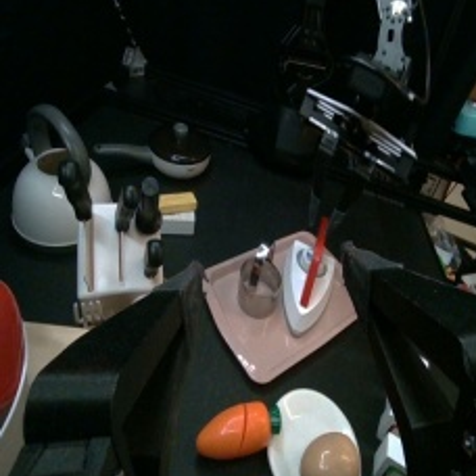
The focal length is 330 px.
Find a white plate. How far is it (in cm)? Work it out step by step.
Location: (307, 414)
Edges: (267, 455), (336, 408)
Apparent size = sqrt((336 - 267)^2 + (455 - 408)^2) = 83 px
Actual size: about 9.6 cm
Depth = focal length * actual size / apparent size = 330 * 9.6 / 83 = 38.2 cm
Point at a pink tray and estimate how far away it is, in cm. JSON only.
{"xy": [253, 347], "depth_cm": 42.9}
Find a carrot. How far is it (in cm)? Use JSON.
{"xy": [243, 429], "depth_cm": 32.5}
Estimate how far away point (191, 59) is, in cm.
86.3
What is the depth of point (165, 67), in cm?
88.0
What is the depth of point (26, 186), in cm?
44.0
